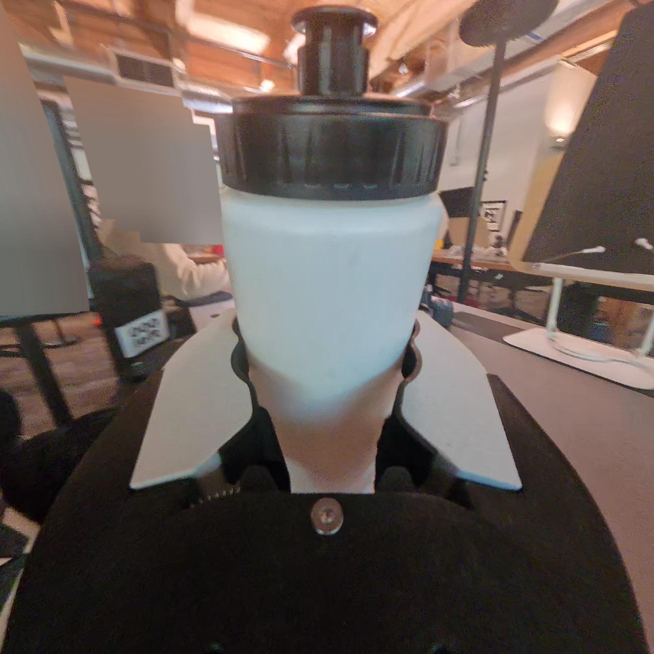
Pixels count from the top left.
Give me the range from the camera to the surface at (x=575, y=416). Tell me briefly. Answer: In camera coordinates, the surface at (x=575, y=416) has a depth of 0.36 m.
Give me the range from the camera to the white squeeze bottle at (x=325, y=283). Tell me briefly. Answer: In camera coordinates, the white squeeze bottle at (x=325, y=283) has a depth of 0.07 m.
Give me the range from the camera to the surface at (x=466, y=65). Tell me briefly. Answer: In camera coordinates, the surface at (x=466, y=65) has a depth of 3.03 m.
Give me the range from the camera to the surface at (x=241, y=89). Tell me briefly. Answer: In camera coordinates, the surface at (x=241, y=89) has a depth of 4.01 m.
